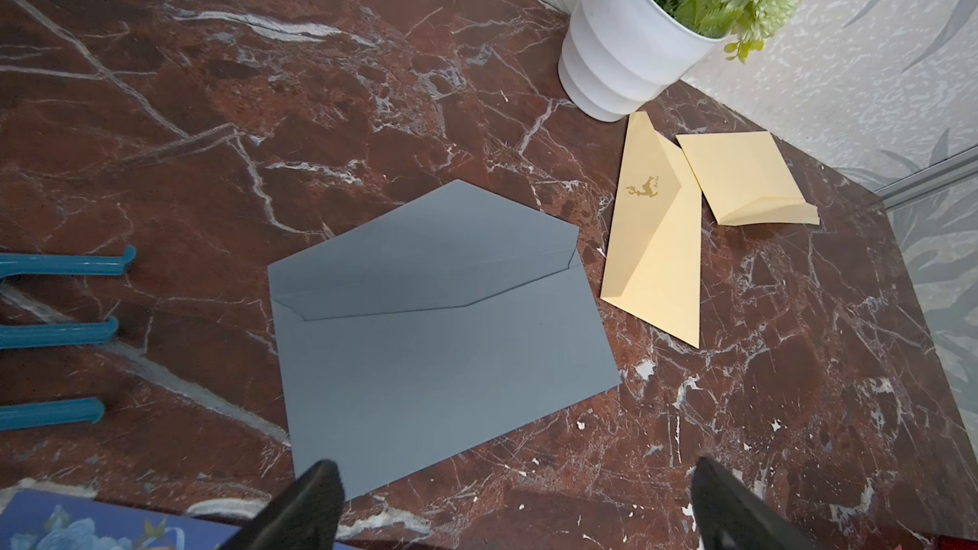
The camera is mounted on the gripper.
**Question:** If the grey envelope @ (438,323) and the cream envelope @ (650,282) swapped places, on which side of the grey envelope @ (438,323) would the cream envelope @ (650,282) then be in the image, left or right?
[A] left [B] right
**Answer:** [A]

**Question:** For someone facing the camera, would it be right to tell them the cream envelope @ (650,282) is on their left compared to the grey envelope @ (438,323)?
[A] yes [B] no
**Answer:** [A]

